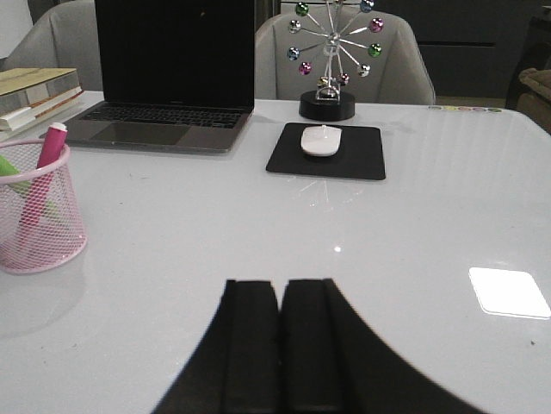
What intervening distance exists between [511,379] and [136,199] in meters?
0.416

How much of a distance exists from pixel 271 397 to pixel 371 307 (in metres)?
0.299

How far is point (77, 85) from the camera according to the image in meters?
0.832

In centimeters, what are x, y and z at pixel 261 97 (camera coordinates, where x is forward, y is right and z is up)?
(99.6, -2.7, 23.5)

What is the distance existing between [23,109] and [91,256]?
1.373 feet

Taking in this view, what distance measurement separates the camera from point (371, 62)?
0.991 m

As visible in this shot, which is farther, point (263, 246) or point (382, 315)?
point (263, 246)

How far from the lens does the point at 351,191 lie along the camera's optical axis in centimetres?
53.6

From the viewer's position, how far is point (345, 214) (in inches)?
19.20

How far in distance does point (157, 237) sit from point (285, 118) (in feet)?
1.365

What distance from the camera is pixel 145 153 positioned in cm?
63.8

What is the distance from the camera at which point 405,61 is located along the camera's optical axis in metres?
0.933

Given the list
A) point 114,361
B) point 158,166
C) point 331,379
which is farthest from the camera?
point 158,166

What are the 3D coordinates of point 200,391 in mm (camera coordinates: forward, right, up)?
(72, -12, -33)

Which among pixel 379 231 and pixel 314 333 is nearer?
pixel 314 333

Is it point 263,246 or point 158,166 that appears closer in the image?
point 263,246

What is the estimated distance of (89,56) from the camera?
1.189 meters

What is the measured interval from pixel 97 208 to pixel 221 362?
46.0cm

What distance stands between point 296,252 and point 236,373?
1.130ft

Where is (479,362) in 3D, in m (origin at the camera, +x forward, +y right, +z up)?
(0.309, 0.149, -0.119)

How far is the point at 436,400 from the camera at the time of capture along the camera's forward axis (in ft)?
0.217

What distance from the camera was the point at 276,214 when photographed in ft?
1.597

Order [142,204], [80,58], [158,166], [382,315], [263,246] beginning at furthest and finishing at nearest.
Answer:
[80,58] → [158,166] → [142,204] → [263,246] → [382,315]
